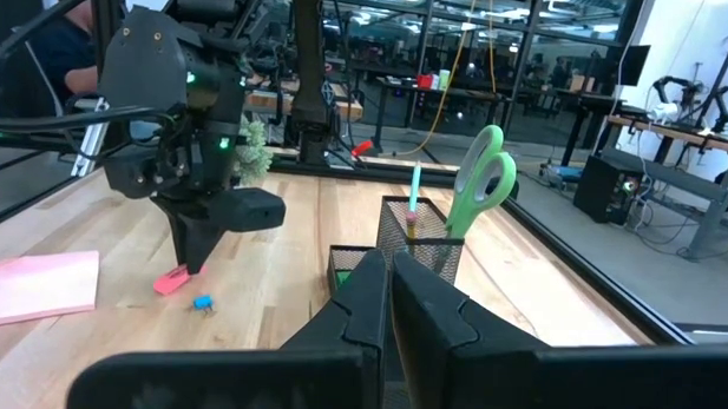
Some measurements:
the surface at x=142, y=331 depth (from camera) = 0.31 meters
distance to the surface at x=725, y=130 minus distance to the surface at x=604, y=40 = -1.25 meters
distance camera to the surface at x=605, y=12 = 4.04 meters
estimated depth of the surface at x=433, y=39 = 3.98 meters
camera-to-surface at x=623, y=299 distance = 0.44 meters
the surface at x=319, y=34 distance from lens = 0.59 meters
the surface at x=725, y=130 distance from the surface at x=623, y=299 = 3.45 meters
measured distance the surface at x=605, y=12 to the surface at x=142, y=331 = 5.11 meters
